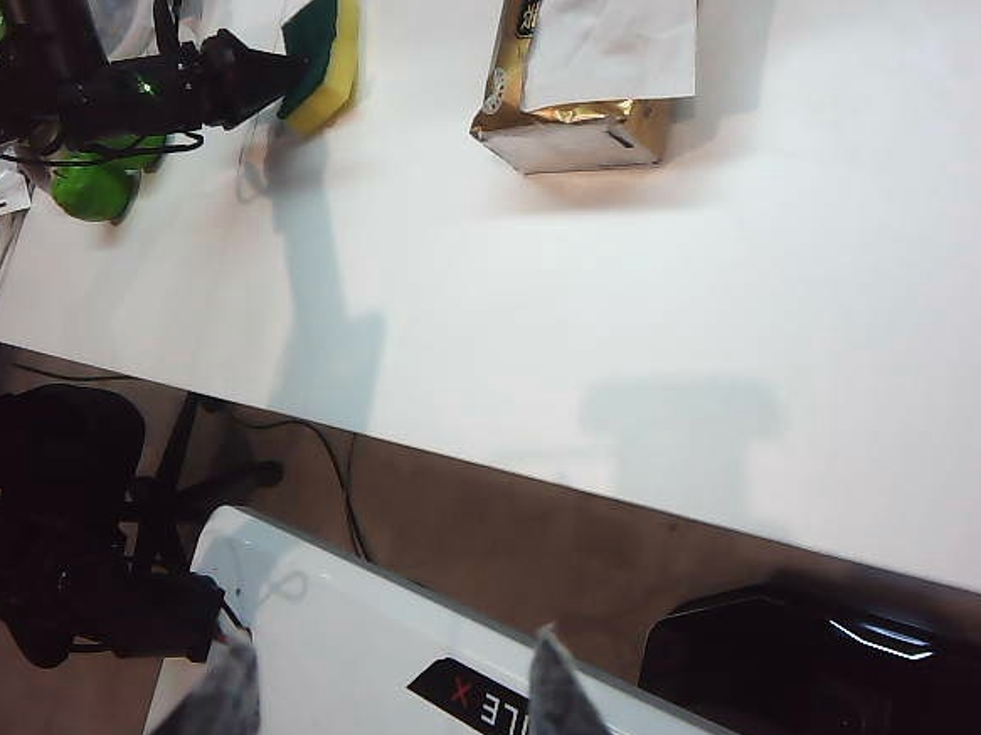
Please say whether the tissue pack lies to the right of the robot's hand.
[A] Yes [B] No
[A] Yes
